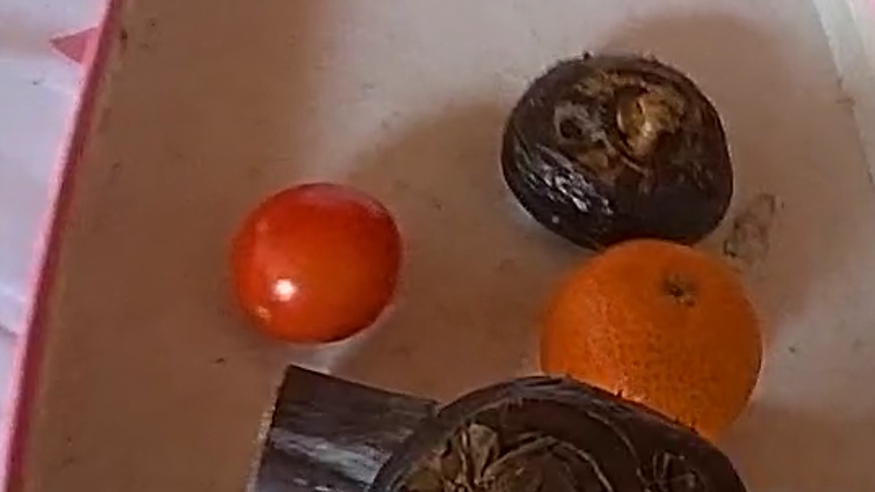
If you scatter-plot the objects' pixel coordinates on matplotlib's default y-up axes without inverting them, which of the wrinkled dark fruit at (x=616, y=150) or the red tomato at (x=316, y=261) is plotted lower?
The wrinkled dark fruit
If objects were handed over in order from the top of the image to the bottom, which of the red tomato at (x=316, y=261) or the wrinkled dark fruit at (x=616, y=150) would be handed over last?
The red tomato
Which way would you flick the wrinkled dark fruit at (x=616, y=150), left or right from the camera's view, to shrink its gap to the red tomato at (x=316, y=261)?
Left
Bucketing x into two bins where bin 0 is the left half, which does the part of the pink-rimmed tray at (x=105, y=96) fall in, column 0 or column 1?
Column 0
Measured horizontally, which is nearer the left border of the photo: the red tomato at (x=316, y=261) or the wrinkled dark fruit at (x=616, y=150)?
The red tomato
